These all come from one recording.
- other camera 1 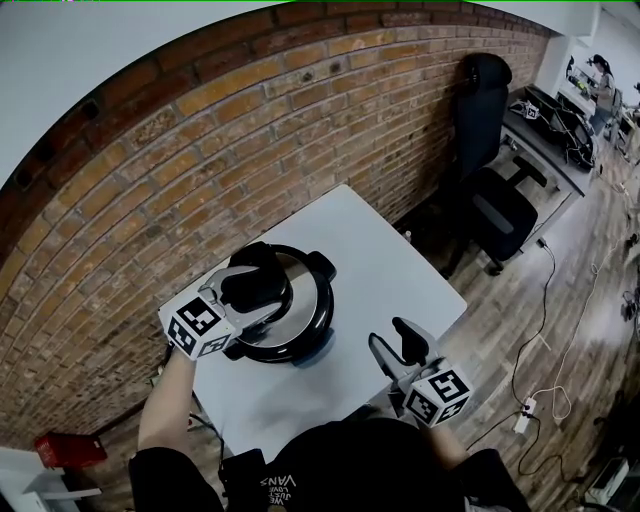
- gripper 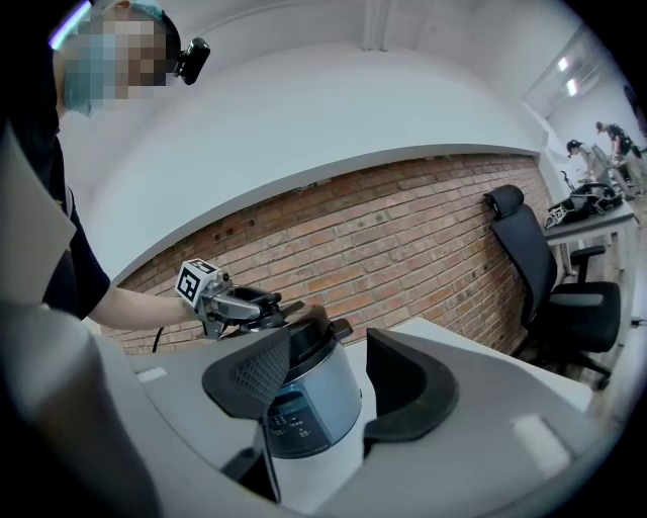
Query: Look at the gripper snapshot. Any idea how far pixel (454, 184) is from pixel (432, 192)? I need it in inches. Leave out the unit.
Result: 7.5
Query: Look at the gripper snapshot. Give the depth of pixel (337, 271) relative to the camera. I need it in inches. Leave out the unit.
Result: 23.7
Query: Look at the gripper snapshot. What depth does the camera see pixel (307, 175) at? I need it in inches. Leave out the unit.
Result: 21.6
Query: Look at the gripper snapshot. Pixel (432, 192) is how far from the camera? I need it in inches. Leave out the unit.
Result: 25.2
